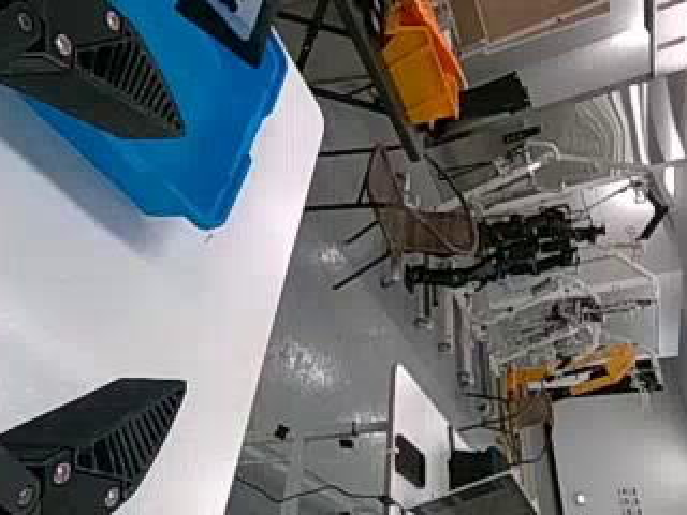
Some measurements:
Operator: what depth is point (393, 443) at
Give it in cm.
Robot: 100.3 cm.
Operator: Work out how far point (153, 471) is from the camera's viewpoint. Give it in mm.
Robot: 396 mm.
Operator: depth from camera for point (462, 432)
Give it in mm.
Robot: 4027 mm.
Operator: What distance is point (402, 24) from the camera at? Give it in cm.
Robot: 136.3 cm.
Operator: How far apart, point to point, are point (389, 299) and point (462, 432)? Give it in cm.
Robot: 169.1 cm.
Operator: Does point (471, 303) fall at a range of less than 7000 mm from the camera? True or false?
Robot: True.
